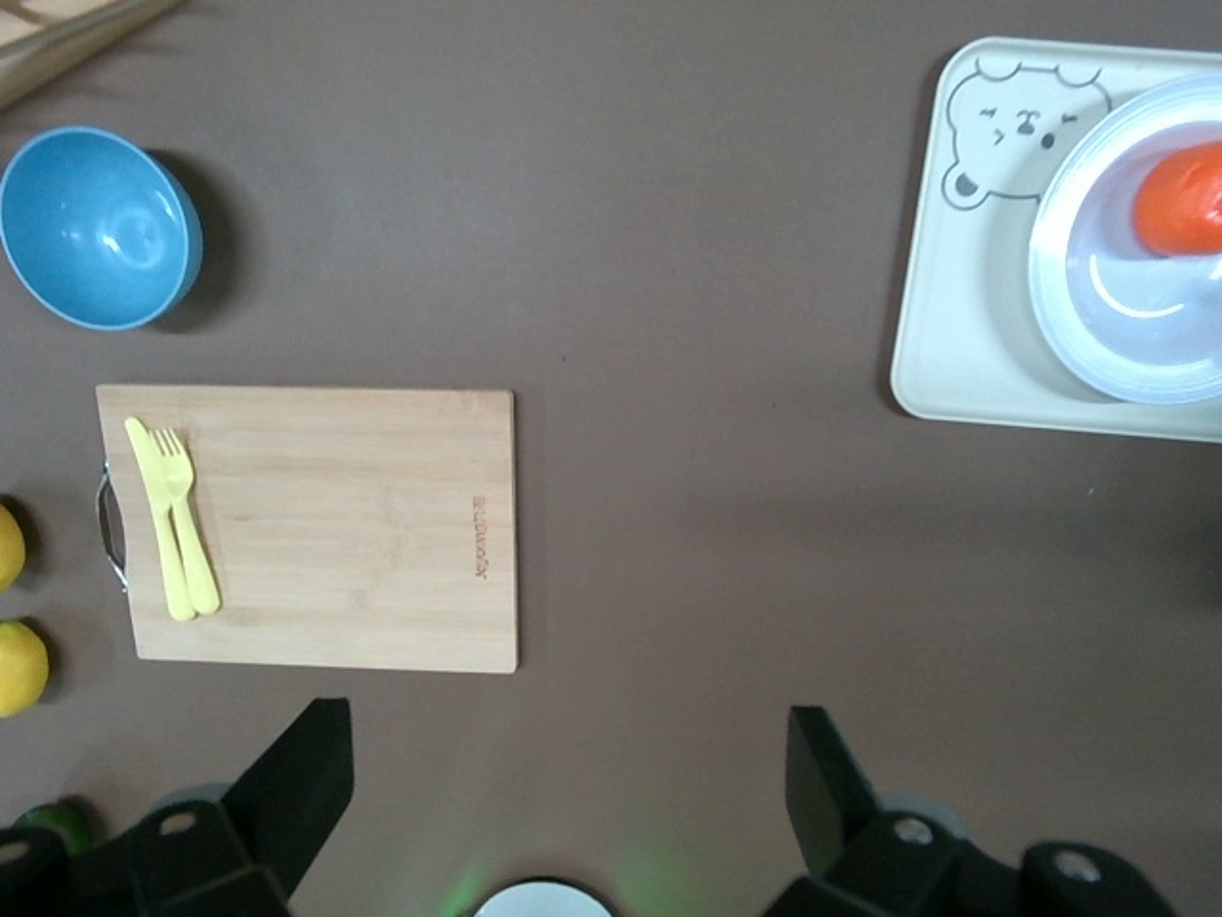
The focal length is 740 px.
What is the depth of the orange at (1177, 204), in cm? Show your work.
True size ≈ 6.8 cm
Endpoints: (1177, 151), (1177, 255)
Size in pixels = 255 − 151 = 104 px
Depth = focal length × true size / size in pixels = 740 × 6.8 / 104 = 48.4 cm
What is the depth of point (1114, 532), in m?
0.593
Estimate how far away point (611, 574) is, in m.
0.615
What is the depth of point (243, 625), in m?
0.625
